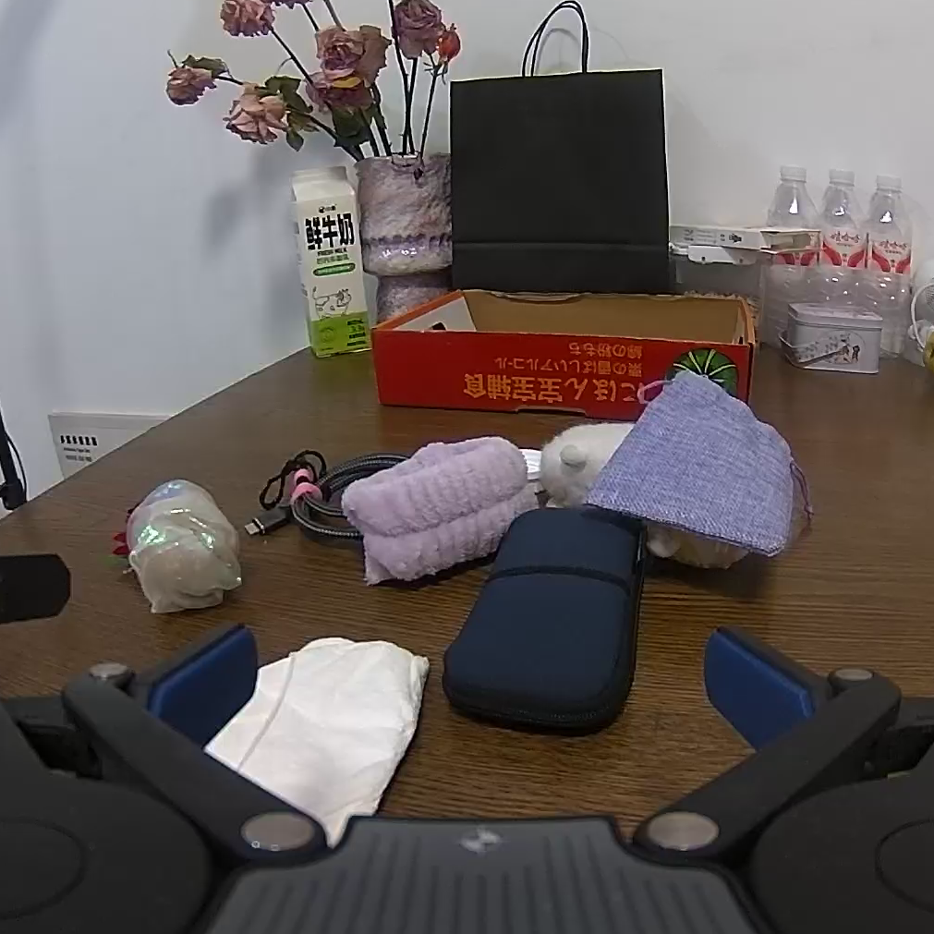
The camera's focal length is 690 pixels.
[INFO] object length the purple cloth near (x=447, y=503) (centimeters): 8.9
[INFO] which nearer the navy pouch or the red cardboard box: navy pouch
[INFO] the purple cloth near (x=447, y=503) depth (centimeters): 32.9
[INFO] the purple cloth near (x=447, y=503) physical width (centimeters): 6.3
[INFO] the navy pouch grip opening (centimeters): 6.8
